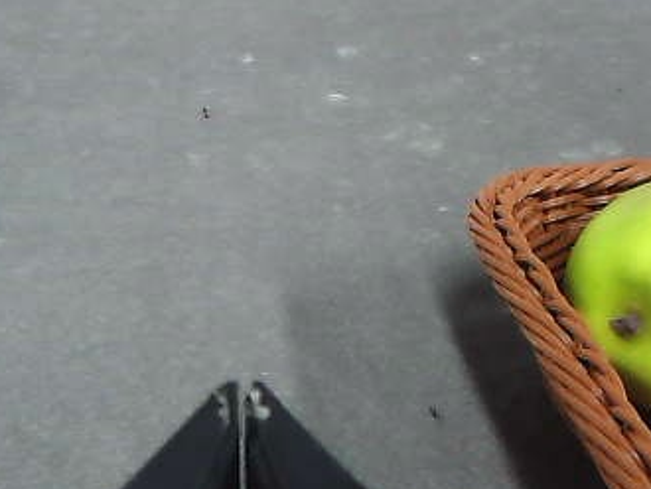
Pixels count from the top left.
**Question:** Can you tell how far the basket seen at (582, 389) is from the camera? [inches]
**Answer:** 8.7 inches.

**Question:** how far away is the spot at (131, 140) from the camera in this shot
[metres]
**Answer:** 0.474 metres.

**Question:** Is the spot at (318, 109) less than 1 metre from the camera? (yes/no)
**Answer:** Yes.

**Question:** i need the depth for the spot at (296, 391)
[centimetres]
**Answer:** 31.3 centimetres.

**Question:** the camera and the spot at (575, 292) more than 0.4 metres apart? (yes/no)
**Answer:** No.

